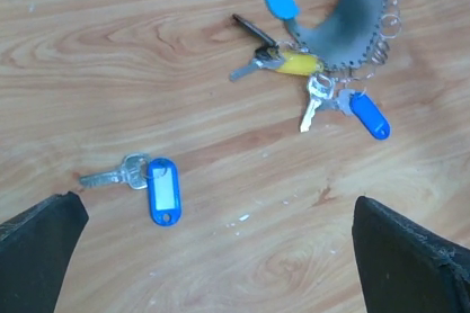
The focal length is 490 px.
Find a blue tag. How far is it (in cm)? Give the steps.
Position in the image: (364, 108)
Opposite edges: (353, 96), (387, 136)
Size in pixels = sqrt((387 - 353)^2 + (136 - 96)^2) = 52 px
Actual size ≈ 4.8 cm
Distance from the camera = focal length * actual size / size in pixels = 490 * 4.8 / 52 = 45.2 cm
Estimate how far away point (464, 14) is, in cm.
53.1
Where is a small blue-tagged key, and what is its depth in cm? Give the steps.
Position in the image: (162, 170)
Opposite edges: (160, 157), (167, 226)
Size in pixels = sqrt((167 - 160)^2 + (226 - 157)^2) = 69 px
Actual size ≈ 4.8 cm
Distance from the camera = focal length * actual size / size in pixels = 490 * 4.8 / 69 = 34.1 cm
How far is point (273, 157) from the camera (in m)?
0.39
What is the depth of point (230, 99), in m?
0.39
